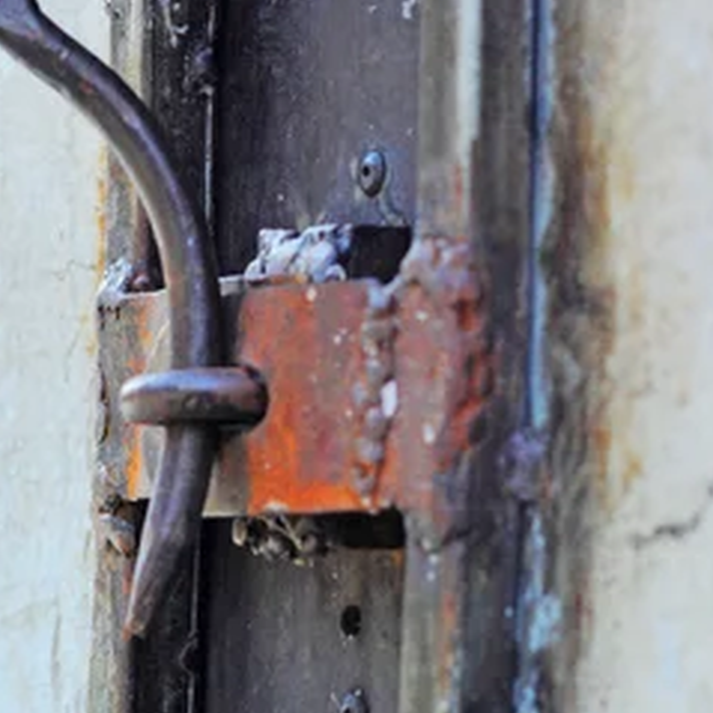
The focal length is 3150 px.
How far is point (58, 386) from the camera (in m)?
0.798
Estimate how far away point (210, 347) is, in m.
0.620
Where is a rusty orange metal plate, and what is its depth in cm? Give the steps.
Position in the image: (329, 392)
Endpoints: (105, 425), (490, 371)
Size in pixels = √((490 − 105)² + (425 − 371)²) = 389 px
Actual size ≈ 7.2 cm
Depth = focal length × actual size ÷ size in pixels = 3150 × 7.2 ÷ 389 = 58.3 cm
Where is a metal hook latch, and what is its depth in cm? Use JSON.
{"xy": [88, 85], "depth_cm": 64.4}
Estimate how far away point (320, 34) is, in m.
0.660
